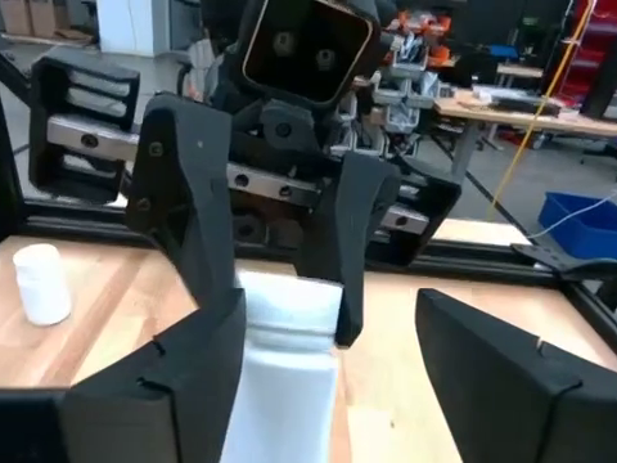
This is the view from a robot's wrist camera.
What's the camera depth reading for the white cylindrical plastic pill bottle near (284, 360)? Give it in meters.
~0.113 m.
How far do I need to slide sideways to line up with the white cylindrical plastic pill bottle near (284, 360)? Give it in meters.
Left by 0.012 m.
